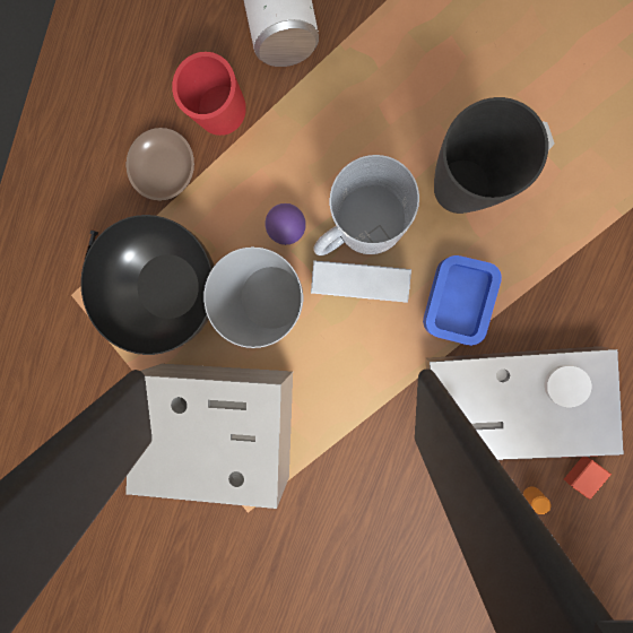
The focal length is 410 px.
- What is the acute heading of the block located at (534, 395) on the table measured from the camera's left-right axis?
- 5°.
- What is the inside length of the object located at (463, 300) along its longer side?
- 6.8 centimeters.
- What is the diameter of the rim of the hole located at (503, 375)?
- 1.3 centimeters.
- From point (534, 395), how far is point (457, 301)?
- 11.8 centimeters.
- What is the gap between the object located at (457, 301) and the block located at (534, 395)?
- 1.3 centimeters.
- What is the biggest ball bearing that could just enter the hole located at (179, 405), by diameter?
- 1.7 centimeters.
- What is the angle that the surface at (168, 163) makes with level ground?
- 0°.
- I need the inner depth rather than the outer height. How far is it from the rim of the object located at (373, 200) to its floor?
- 8.7 centimeters.
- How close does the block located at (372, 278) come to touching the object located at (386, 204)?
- 0.6 centimeters.
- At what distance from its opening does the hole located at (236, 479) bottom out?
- 1.1 centimeters.
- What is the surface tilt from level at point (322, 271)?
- 0°.
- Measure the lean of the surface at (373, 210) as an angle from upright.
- 90°.
